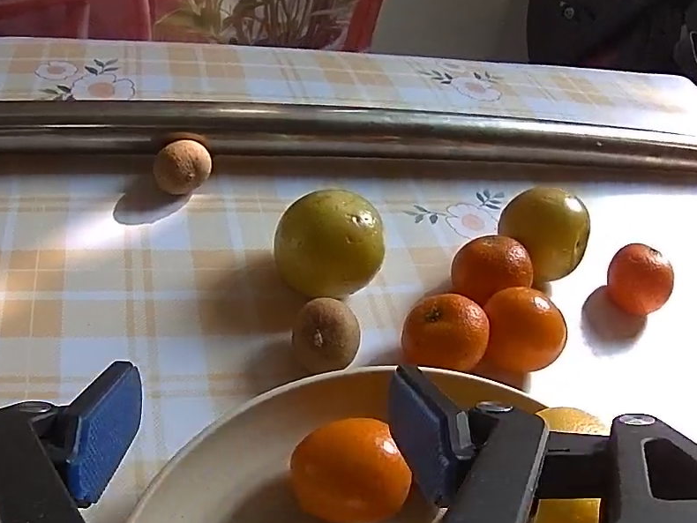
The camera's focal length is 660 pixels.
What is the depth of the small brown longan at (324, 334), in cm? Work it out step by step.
True size ~ 2.6 cm
Edge pixels: (291, 340), (359, 328)
Size in the image = sqrt((359 - 291)**2 + (340 - 328)**2) = 69 px
Depth = focal length * true size / size in the image = 660 * 2.6 / 69 = 24.9 cm
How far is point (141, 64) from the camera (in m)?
0.420
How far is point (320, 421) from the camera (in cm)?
21.5
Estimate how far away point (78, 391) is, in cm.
23.1
